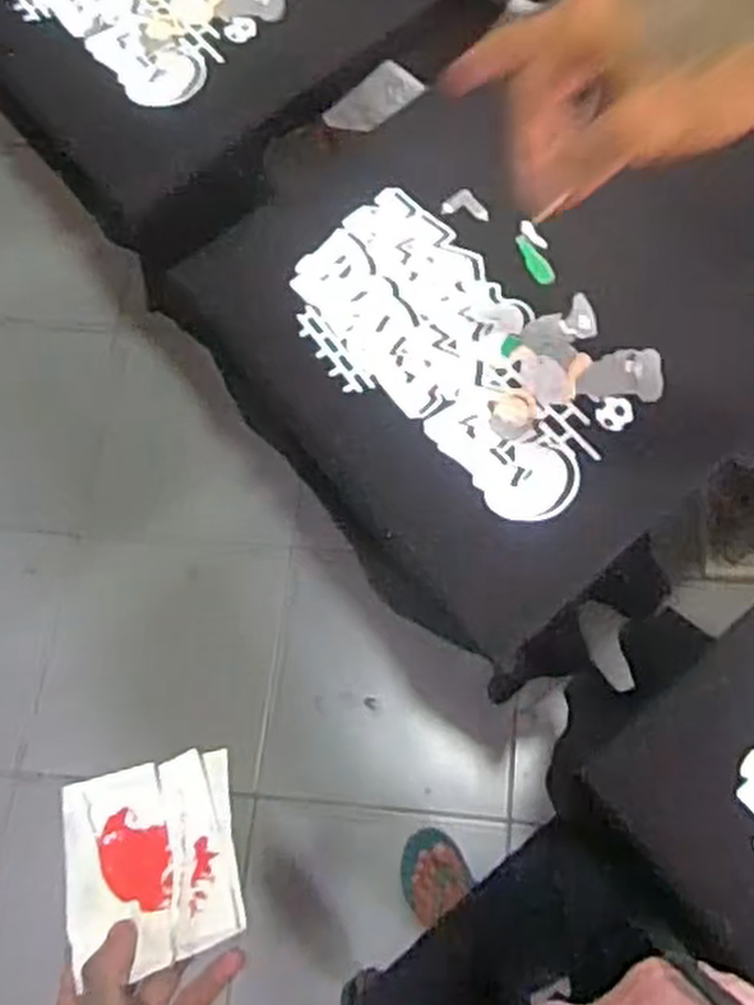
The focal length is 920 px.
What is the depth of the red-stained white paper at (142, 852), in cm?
50.7
